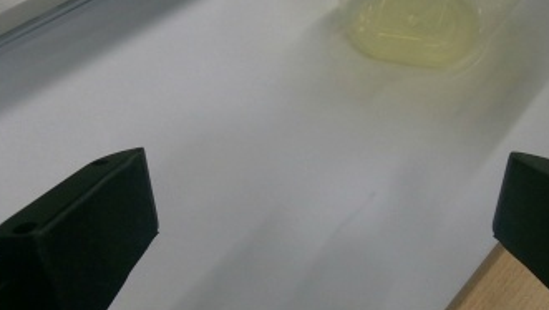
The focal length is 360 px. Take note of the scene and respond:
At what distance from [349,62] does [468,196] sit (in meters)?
0.084

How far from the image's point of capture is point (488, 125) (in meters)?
0.151

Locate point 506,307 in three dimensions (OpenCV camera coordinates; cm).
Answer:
(8.3, 5.4, 11.9)

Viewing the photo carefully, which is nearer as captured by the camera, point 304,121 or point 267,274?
point 267,274

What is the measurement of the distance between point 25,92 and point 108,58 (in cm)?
4.0

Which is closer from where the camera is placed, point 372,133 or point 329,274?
point 329,274

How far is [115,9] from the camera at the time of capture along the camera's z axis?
20.9cm

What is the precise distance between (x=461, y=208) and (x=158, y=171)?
121 mm

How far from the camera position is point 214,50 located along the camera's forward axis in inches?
7.35

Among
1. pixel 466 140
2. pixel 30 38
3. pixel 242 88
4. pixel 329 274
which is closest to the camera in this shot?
pixel 329 274

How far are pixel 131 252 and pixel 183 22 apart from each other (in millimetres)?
150

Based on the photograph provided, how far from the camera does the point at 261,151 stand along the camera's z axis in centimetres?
15.2

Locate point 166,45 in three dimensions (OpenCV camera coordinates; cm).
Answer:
(-5.5, -5.6, 19.1)

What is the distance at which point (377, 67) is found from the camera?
0.570ft

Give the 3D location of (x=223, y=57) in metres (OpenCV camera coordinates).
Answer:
(-0.025, -0.049, 0.184)

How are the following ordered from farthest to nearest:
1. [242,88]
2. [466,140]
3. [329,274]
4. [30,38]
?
[30,38]
[242,88]
[466,140]
[329,274]

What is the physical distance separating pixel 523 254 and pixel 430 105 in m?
0.097

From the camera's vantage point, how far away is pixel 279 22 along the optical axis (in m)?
0.196

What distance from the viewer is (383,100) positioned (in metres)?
0.163

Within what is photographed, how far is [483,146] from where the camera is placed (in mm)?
146

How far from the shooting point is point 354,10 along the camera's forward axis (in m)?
0.197

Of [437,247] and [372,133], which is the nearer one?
[437,247]

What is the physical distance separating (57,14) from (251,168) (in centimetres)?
14.7
